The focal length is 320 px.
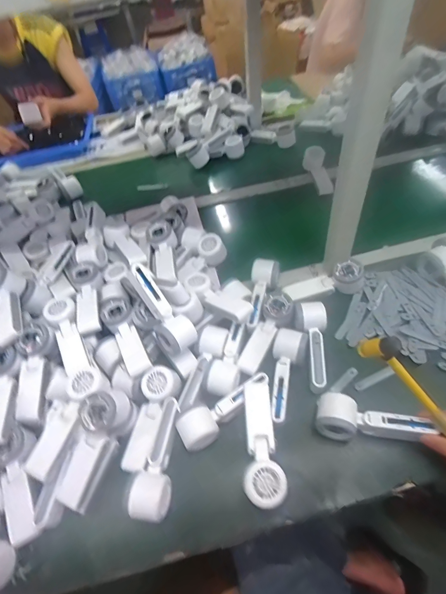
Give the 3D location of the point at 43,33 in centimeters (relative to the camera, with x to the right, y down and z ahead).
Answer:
(-64.3, -94.3, 116.5)

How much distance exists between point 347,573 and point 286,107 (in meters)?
1.397

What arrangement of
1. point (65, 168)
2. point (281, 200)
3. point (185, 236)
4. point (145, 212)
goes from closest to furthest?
point (185, 236)
point (145, 212)
point (65, 168)
point (281, 200)

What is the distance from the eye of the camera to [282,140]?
1.034 meters

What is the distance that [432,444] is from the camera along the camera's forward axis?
1.468ft

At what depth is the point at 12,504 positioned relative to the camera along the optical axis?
1.577 ft

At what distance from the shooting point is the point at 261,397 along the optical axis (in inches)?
19.62

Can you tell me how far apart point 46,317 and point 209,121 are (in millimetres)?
792

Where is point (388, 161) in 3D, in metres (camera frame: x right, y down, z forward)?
(0.538, -0.439, 1.040)

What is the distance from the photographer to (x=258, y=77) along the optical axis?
975 mm

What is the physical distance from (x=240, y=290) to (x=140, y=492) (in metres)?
0.373

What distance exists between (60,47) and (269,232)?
3.374ft

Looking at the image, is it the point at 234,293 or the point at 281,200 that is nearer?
the point at 234,293

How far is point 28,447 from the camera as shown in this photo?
53.5cm

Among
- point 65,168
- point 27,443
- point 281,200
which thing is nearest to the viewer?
point 27,443

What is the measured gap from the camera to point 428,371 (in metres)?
0.551

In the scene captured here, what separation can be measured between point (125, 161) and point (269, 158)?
502mm

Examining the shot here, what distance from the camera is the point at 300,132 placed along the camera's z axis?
1.095 meters

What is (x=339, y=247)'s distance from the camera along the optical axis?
63.1 centimetres

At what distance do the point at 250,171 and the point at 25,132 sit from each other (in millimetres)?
806

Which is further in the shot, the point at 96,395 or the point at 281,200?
the point at 281,200

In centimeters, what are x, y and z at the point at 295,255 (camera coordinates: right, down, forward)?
(28.8, -16.7, 128.1)

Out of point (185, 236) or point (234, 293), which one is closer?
point (234, 293)
